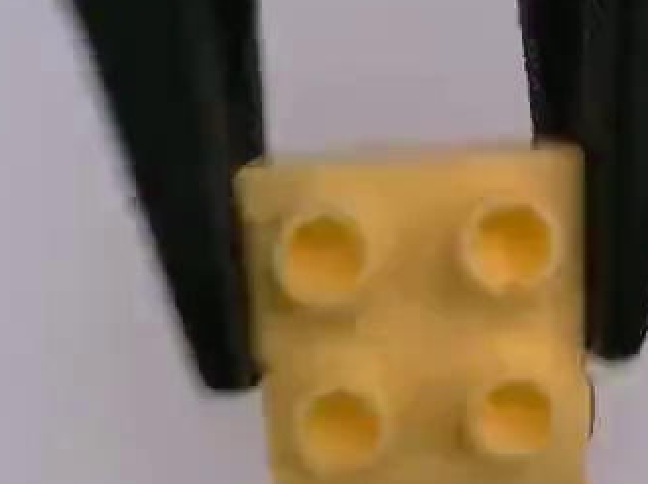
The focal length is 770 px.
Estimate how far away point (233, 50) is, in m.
0.082
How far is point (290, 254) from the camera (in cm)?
6.8
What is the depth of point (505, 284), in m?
0.069
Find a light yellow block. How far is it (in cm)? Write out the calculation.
Location: (416, 280)
Edge pixels: (260, 358), (582, 336)
Apparent span = √((582 − 260)² + (358 − 336)²) = 323 px
Real span ≈ 3.0 cm
Depth = focal length × real span / apparent span = 770 × 3.0 / 323 = 7.2 cm
